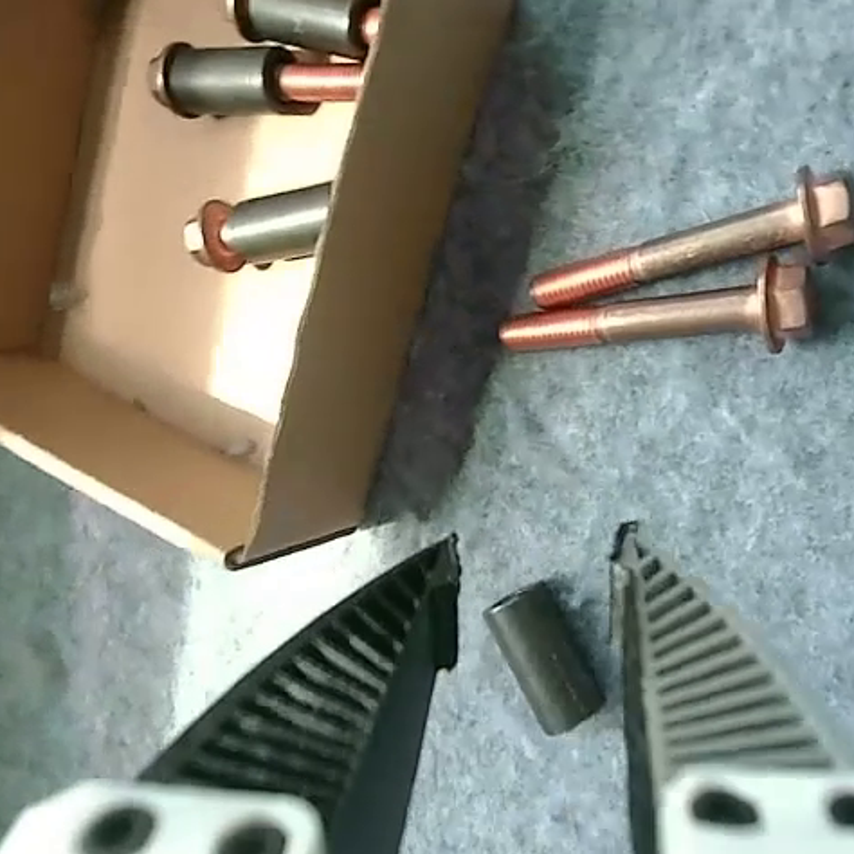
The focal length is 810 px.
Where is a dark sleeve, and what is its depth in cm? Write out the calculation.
Position in the image: (545, 656)
Edges: (514, 591), (579, 722)
Size in the image = sqrt((579 - 514)**2 + (722 - 591)**2) = 146 px
Real size ~ 3.5 cm
Distance = focal length * real size / size in the image = 810 * 3.5 / 146 = 19.4 cm
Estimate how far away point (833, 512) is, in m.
0.180
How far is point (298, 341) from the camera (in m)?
0.182
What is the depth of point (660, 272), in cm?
18.6
